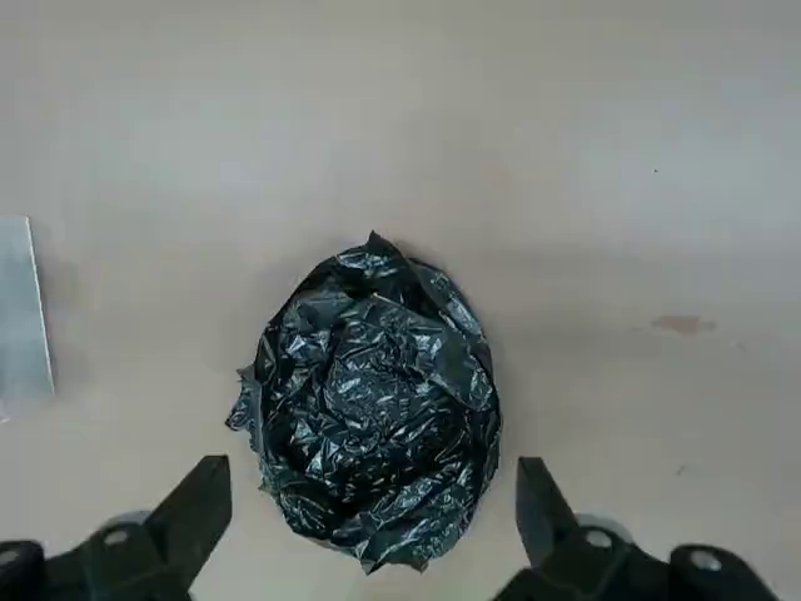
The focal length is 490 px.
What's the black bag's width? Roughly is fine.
31cm.

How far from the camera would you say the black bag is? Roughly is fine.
62cm.

